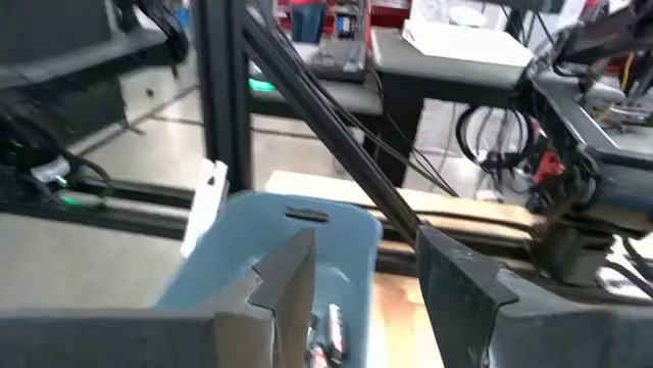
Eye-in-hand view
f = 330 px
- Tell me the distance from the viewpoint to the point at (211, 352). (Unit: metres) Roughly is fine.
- Relative to the camera, the point at (211, 352) sits at a depth of 0.04 m.
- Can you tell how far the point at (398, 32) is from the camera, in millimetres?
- Relative to the camera, the point at (398, 32) sits at a depth of 962 mm.
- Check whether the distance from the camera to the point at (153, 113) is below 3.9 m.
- yes
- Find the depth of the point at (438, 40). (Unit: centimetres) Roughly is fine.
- Measured from the camera, the point at (438, 40) is 79 cm away.
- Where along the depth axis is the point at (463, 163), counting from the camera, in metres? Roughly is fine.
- The camera is separated from the point at (463, 163) by 1.34 m.
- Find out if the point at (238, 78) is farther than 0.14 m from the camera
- yes
